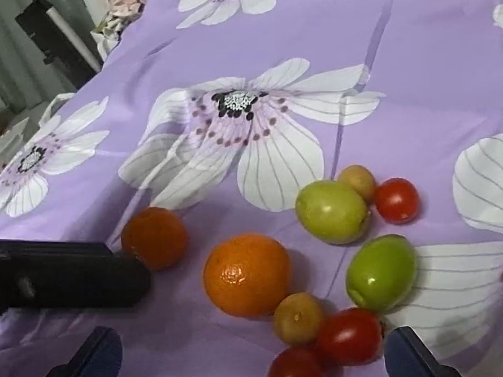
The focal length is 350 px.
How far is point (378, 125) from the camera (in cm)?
23.5
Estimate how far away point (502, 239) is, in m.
0.147
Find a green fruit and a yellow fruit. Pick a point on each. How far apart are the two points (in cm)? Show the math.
Green fruit: pixel (382, 267), depth ≈ 15.9 cm
Yellow fruit: pixel (298, 315), depth ≈ 16.0 cm
Gap across the image ≈ 4.7 cm
Depth gap = 16.0 - 15.9 = 0.1 cm
Total distance = √(gap across the image² + depth gap²) = √(4.7² + 0.1²) = 4.7 cm
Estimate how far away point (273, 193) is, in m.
0.250
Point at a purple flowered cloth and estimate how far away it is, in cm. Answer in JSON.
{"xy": [417, 37], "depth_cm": 35.4}
